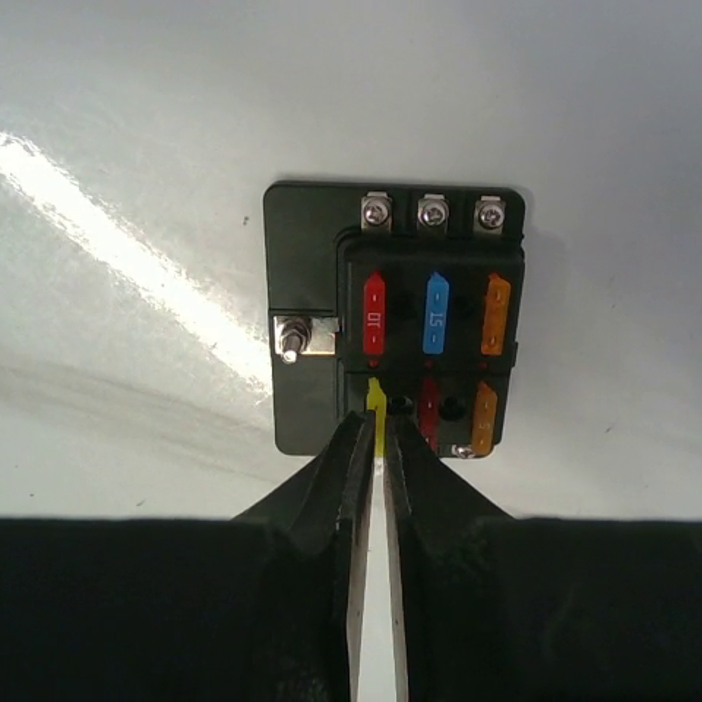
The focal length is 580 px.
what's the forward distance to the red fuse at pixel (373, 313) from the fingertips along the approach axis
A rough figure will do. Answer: 2 cm in the pointing direction.
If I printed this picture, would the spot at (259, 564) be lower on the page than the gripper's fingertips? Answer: Yes.
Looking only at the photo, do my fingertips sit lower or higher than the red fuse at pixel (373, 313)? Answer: The fingertips are lower in the photo.
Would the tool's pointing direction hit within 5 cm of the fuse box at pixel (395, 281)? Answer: yes
